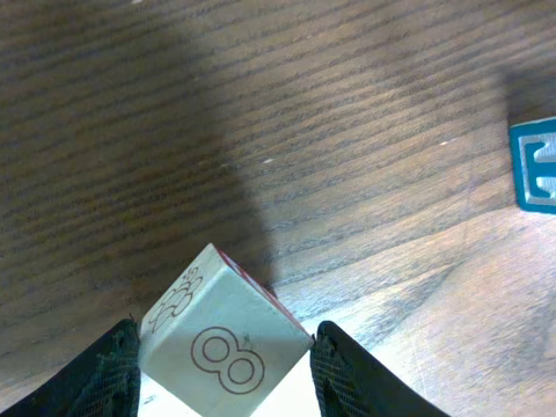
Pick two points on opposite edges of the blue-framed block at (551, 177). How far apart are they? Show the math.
Physical size: about 3.0 cm
Edges: (551, 117), (551, 213)
Size in the image = 213 - 117 = 96 px
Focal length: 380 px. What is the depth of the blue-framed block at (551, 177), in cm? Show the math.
Distance = focal length * physical size / size in the image = 380 * 3.0 / 96 = 11.9 cm
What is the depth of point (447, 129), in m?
0.124
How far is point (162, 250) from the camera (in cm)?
11.2
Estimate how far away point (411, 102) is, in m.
0.121
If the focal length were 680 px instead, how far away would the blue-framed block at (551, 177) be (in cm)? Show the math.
Distance = focal length * physical size / size in the image = 680 * 3.0 / 96 = 21.2 cm
